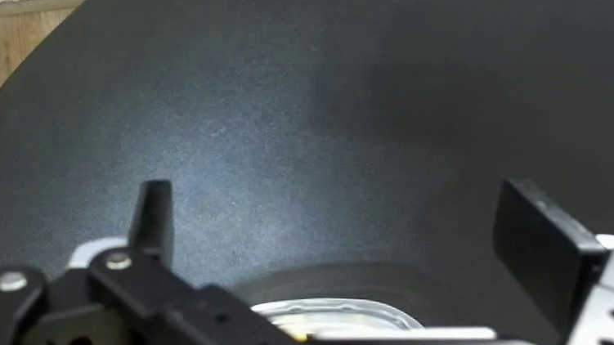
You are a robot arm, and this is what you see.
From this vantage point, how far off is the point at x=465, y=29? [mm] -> I'd say 332 millimetres.
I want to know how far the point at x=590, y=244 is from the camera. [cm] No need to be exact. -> Around 14 centimetres.
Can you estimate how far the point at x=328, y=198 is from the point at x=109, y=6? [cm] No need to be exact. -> Roughly 17 centimetres.
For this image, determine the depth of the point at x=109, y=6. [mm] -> Somewhere near 348 millimetres.
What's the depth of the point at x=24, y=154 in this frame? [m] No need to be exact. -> Maybe 0.35 metres.
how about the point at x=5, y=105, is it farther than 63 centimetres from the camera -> Nope.
